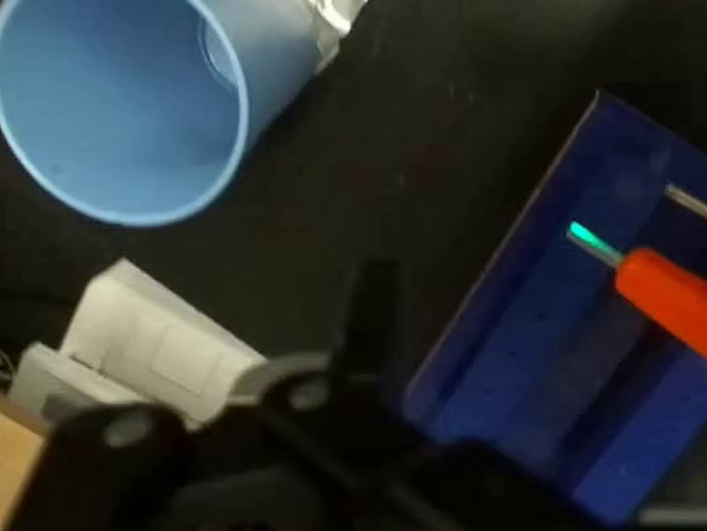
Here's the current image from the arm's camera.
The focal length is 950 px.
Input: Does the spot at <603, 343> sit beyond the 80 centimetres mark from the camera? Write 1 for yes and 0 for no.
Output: 0
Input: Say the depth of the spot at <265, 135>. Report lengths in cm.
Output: About 49 centimetres.
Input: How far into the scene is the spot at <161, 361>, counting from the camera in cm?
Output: About 179 centimetres.
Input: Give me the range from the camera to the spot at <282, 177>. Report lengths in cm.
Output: About 50 centimetres.
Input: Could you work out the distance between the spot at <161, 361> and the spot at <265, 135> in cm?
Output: About 135 centimetres.
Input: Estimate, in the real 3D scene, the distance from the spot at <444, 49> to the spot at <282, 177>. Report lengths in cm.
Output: About 11 centimetres.
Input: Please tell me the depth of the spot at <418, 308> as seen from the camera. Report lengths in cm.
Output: About 50 centimetres.
